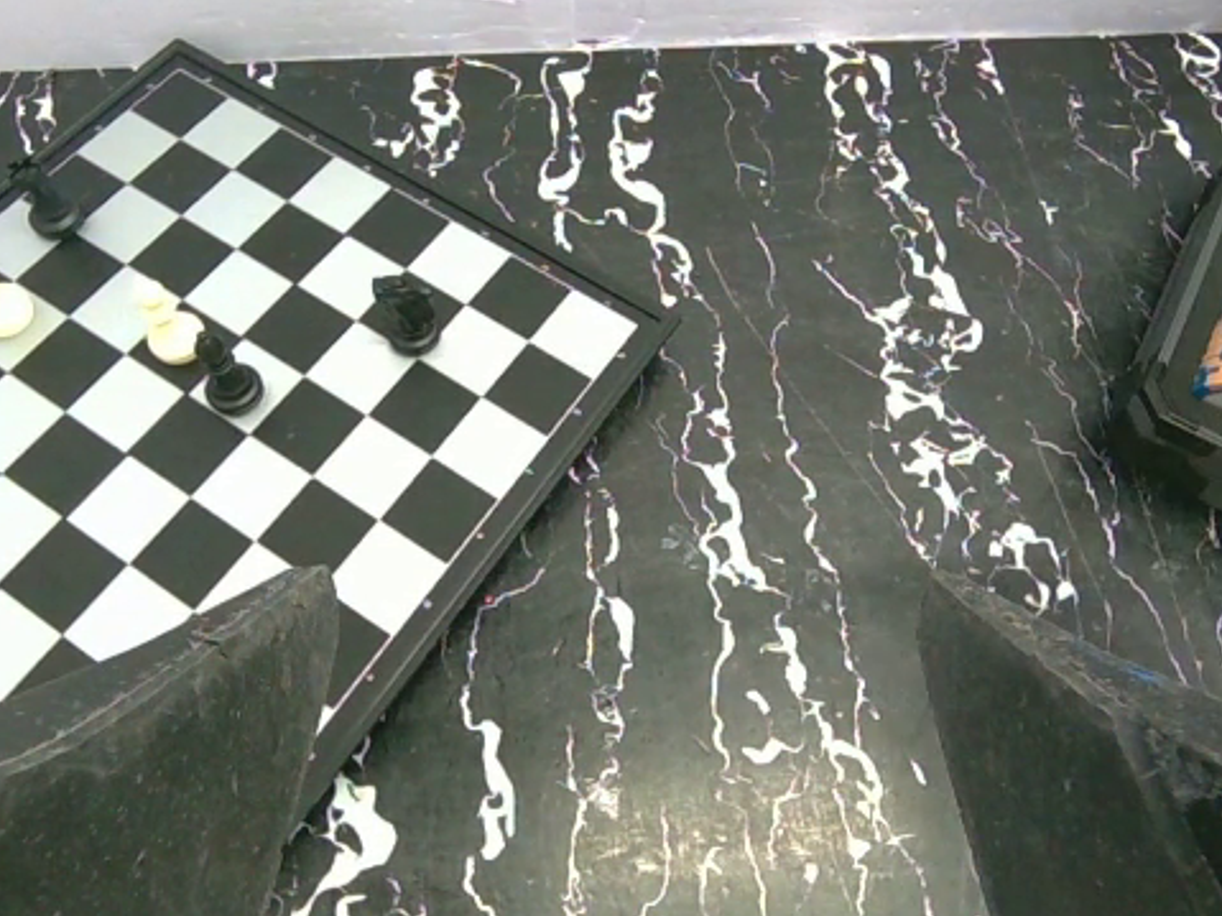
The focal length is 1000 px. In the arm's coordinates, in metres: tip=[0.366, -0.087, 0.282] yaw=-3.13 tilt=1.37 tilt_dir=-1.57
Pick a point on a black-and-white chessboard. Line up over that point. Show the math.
Black-and-white chessboard: at (225, 417)
Going straight down, the gripper lands at: (590, 847)
Offset right in the picture ≈ -0.164 m
Offset up in the picture ≈ 0.170 m
Picture right, in the arm's axes = (cos(yaw), sin(yaw)) = (cos(-3.13), sin(-3.13)) = (-1.000, -0.012)
Picture up, in the arm's axes = (-sin(yaw), cos(yaw)) = (0.012, -1.000)
Move = offset right × picture right + offset up × picture up = -0.164 × (-1.000, -0.012) + 0.170 × (0.012, -1.000) = (0.166, -0.168) m
Target = tip + move = (0.366, -0.087) + (0.166, -0.168) = (0.532, -0.255) m
Length of the move = √(0.166² + (-0.168)²) = 0.236 m
Lined up before the move (within 0.02 m)? 0.236 ≥ 0.02, so no
